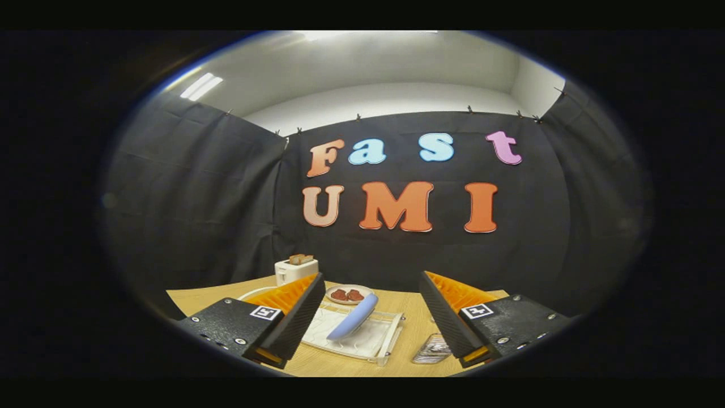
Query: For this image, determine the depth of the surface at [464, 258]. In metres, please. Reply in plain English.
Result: The surface at [464, 258] sits 0.698 metres from the camera.
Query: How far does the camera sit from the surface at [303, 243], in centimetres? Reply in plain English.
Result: The surface at [303, 243] is at a depth of 101.4 centimetres.
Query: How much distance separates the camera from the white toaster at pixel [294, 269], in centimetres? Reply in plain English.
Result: The camera sees the white toaster at pixel [294, 269] at a depth of 65.1 centimetres.
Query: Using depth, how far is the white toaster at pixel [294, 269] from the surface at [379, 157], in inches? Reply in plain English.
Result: As the crow flies, the white toaster at pixel [294, 269] to the surface at [379, 157] is 28.2 inches.
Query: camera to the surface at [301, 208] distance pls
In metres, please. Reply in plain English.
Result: Along the camera's viewing axis, the surface at [301, 208] is 1.074 metres out.
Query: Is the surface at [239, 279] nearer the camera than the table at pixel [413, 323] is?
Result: No
